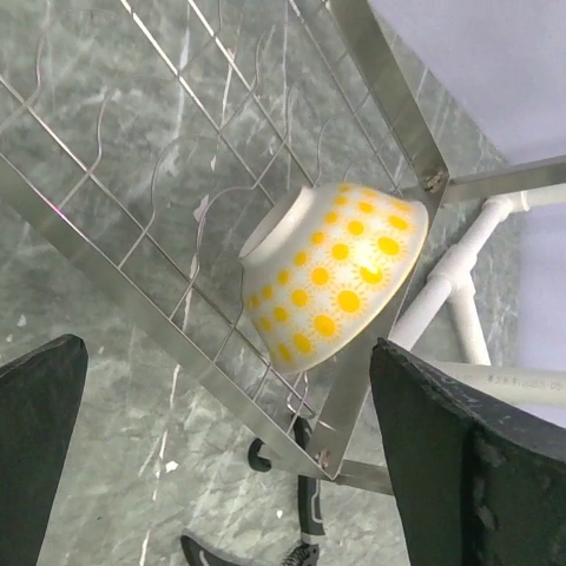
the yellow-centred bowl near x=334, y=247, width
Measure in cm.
9.2 centimeters
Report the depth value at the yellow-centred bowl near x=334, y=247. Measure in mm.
234 millimeters
